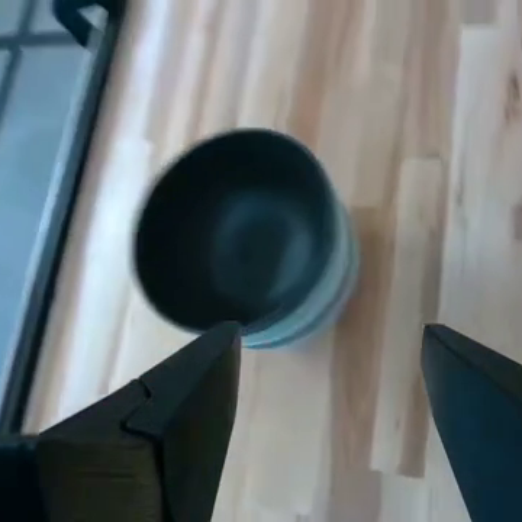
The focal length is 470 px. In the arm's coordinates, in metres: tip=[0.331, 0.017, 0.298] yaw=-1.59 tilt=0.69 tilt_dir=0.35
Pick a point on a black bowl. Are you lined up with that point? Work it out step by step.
Black bowl: pixel (234, 238)
Spot straight below the gripper: (417, 387)
Gap right in the picture ≈ -0.127 m
Gap up in the picture ≈ 0.112 m
Picture right, in the arm's axes = (cos(yaw), sin(yaw)) = (cos(-1.59), sin(-1.59)) = (-0.019, -1.000)
Picture up, in the arm's axes = (-sin(yaw), cos(yaw)) = (1.000, -0.019)
Move = gap right × picture right + gap up × picture up = -0.127 × (-0.019, -1.000) + 0.112 × (1.000, -0.019) = (0.114, 0.125) m
Goal = tip + move = (0.331, 0.017) + (0.114, 0.125) = (0.445, 0.142) m
Length of the move = √(0.114² + 0.125²) = 0.169 m
Lined up (within 0.02 m)? 0.169 ≥ 0.02, so no
